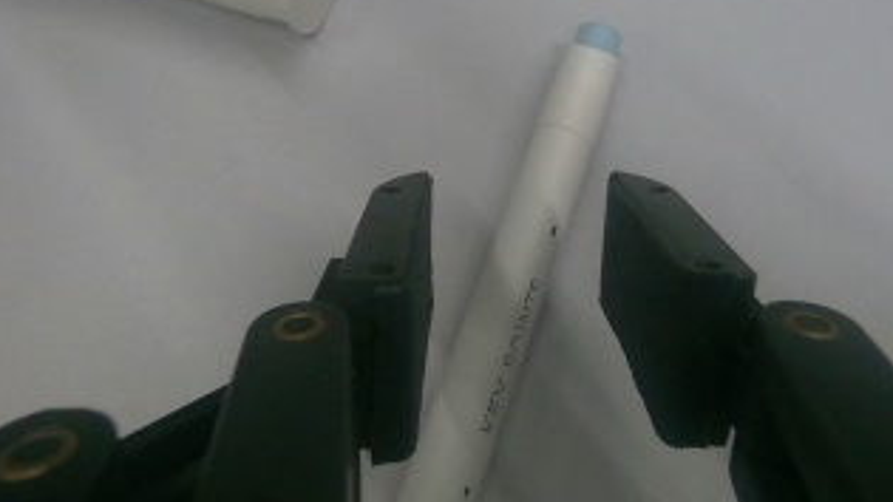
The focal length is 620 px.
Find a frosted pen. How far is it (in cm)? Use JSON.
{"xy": [463, 424], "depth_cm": 10.8}
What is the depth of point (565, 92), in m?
0.13
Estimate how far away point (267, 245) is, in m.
0.12
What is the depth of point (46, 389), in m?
0.11
